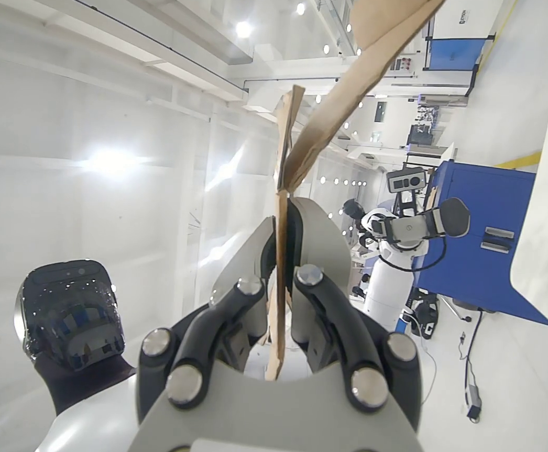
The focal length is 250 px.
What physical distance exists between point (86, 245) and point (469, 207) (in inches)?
149.11

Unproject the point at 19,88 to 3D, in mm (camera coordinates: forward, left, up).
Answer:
(2255, 2534, 1363)

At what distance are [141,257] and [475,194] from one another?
12.755ft

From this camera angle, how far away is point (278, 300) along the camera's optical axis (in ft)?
0.38

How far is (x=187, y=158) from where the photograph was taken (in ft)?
13.09

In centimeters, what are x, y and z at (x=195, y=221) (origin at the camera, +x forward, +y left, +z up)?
(437.3, 130.5, 7.2)

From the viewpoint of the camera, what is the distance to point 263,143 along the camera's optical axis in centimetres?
535.9

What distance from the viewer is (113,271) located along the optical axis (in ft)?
11.16

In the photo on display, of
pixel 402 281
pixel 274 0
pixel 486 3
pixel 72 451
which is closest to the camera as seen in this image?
pixel 72 451

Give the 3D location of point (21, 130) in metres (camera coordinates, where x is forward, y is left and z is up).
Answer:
(2.354, 2.568, 0.961)

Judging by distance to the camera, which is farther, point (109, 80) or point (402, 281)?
point (109, 80)

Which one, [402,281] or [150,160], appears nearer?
[402,281]

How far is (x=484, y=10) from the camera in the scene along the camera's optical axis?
11.330 ft

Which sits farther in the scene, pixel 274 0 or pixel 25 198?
pixel 274 0

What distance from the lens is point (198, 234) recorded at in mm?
4457

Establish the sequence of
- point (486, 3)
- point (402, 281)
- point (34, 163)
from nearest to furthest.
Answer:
point (402, 281) → point (34, 163) → point (486, 3)

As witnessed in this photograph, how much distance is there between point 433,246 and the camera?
120.4cm

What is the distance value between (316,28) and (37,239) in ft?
19.96

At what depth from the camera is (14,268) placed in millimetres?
2545

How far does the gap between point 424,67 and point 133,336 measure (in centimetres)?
707.2

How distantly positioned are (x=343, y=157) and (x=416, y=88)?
2.46m

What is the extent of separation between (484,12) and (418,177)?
17.499 feet

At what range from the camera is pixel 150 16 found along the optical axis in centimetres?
290.5
